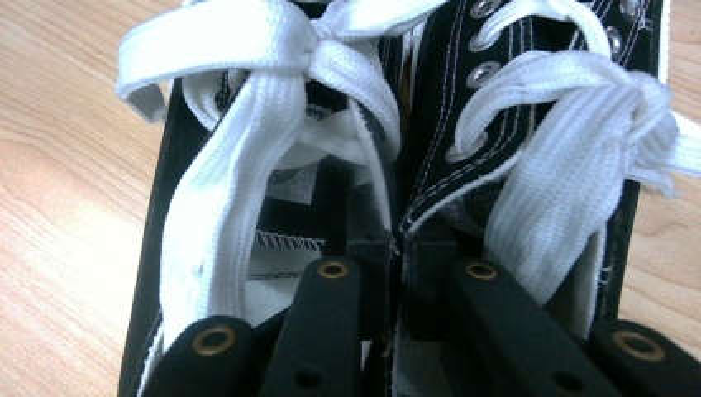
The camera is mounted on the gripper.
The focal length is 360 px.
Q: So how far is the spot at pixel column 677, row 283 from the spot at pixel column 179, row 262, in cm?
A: 18.5 centimetres
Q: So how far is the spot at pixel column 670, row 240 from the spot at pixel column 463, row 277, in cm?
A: 13.7 centimetres
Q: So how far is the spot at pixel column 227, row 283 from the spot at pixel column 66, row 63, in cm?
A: 16.5 centimetres
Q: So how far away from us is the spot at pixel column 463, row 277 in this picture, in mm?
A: 71 millimetres
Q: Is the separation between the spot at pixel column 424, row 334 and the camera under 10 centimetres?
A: yes
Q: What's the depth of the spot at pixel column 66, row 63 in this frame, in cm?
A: 17.2 centimetres
